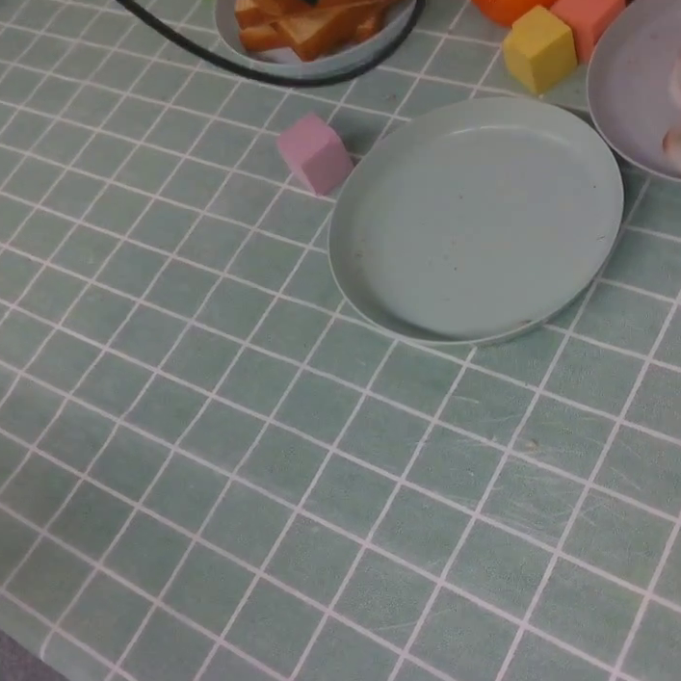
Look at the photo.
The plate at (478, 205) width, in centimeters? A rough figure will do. 19 centimeters.
